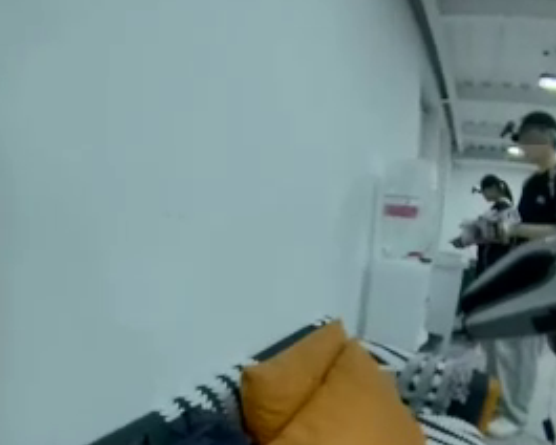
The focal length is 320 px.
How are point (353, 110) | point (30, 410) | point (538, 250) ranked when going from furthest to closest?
point (353, 110) > point (30, 410) > point (538, 250)

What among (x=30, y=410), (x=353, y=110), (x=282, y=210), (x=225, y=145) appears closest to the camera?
(x=30, y=410)

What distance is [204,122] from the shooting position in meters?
0.74

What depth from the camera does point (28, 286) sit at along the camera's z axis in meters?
0.41

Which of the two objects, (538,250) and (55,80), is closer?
(538,250)

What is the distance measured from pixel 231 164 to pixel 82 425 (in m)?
0.69

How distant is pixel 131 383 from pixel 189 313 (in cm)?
21.2

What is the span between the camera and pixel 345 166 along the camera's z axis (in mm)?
1470

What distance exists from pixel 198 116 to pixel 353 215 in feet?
3.50

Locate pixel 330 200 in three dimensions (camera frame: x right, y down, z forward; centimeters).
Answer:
(21.9, -9.6, 135.3)

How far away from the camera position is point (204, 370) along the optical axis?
74.7 cm

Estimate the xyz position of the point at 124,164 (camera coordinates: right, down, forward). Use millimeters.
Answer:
(-280, -117, 568)

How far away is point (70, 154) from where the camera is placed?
0.48m

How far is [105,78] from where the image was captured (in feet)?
1.73

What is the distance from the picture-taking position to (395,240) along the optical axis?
177.0 centimetres

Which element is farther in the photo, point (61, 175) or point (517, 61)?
point (517, 61)

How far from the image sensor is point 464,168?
20.554 ft

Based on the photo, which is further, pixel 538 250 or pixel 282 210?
pixel 282 210

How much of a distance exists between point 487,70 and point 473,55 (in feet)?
1.51

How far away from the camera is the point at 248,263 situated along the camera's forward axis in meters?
0.90

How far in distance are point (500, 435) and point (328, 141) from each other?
2.00 metres

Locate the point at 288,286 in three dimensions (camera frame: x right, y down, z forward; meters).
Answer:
(0.038, 0.223, 1.098)

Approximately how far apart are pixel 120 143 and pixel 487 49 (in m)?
4.30
